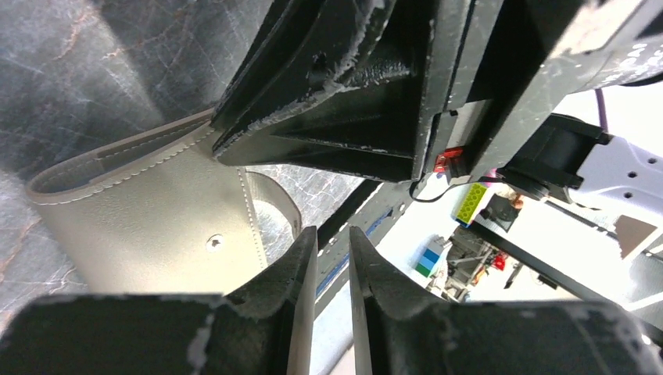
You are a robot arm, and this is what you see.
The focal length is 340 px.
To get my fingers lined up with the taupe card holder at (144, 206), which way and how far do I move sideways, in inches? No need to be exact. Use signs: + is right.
-3
